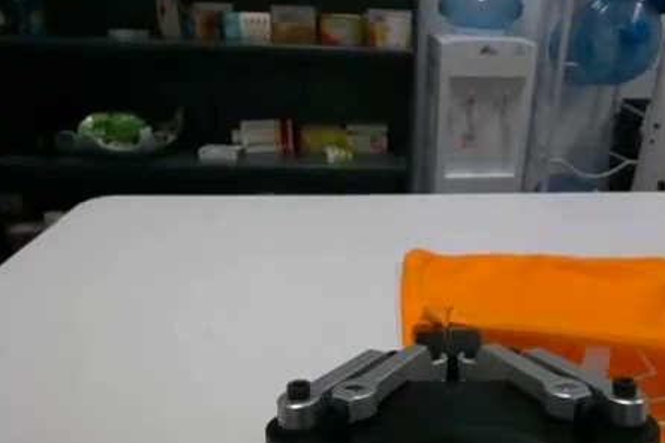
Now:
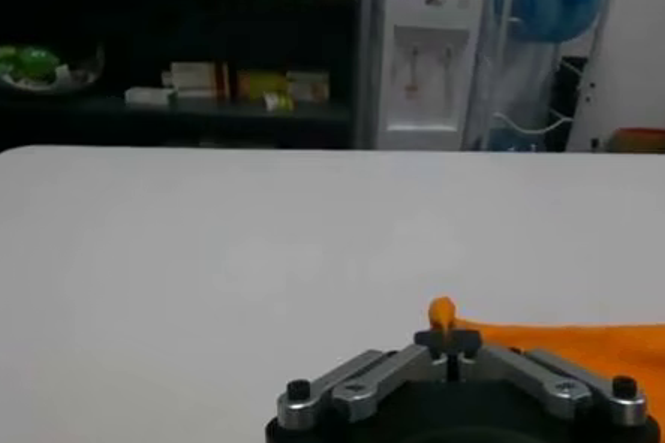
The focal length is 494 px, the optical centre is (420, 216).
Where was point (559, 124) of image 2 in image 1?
[622, 167]
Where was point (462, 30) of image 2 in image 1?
[517, 77]
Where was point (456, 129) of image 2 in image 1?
[514, 175]
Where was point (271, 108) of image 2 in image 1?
[332, 160]
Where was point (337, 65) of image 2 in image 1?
[395, 116]
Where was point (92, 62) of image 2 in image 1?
[171, 123]
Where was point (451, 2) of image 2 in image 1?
[506, 51]
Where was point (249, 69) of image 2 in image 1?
[311, 124]
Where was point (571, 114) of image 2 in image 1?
[635, 156]
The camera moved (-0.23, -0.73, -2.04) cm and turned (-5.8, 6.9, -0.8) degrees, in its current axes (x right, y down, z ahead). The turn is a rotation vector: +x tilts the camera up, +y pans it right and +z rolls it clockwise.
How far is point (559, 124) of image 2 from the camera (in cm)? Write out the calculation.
In image 1: (622, 167)
Lens distortion: small
Without the rotation = (622, 167) rotated by (5.8, -6.9, 0.8) degrees = (559, 121)
Parallax in y = 121 - 124 = -3 px, too small to triangulate
Depth by eye ≈ 184.4 cm
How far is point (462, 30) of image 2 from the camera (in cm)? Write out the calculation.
In image 1: (517, 77)
Lens distortion: small
Without the rotation = (517, 77) rotated by (5.8, -6.9, 0.8) degrees = (461, 25)
Parallax in y = 25 - 30 = -5 px, too small to triangulate
Depth by eye ≈ 149.9 cm
